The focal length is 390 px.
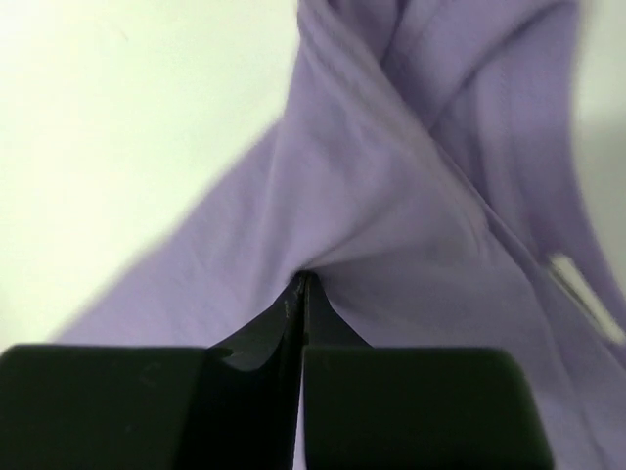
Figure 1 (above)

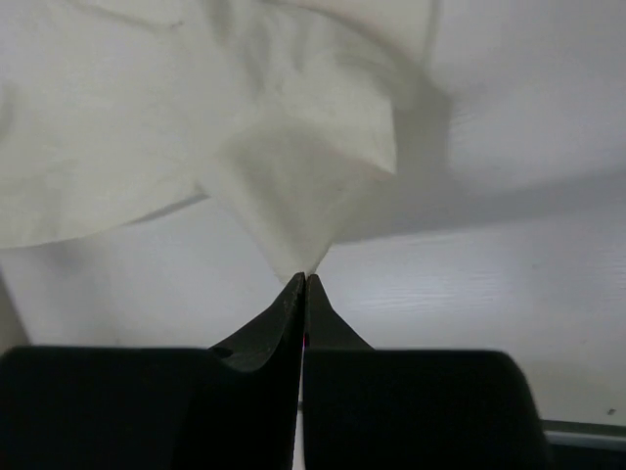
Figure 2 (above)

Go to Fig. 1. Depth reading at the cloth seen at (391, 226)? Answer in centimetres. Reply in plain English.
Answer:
Roughly 13.1 centimetres from the viewpoint.
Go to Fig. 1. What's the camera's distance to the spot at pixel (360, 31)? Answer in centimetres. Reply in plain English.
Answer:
Looks like 12.2 centimetres.
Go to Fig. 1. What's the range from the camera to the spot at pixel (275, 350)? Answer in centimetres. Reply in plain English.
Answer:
7.7 centimetres or so.
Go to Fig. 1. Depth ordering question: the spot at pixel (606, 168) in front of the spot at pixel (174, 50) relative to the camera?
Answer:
yes
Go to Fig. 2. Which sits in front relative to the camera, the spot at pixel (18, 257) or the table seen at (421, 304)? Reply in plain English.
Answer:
The table seen at (421, 304) sits closer.
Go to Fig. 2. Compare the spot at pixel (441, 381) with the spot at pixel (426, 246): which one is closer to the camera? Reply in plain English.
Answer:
Should be the spot at pixel (441, 381).
